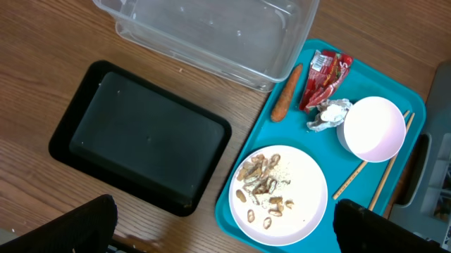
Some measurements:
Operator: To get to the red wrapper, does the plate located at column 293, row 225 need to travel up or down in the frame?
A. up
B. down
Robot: A
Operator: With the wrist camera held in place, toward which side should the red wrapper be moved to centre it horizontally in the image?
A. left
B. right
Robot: A
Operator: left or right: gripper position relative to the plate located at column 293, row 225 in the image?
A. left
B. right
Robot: A
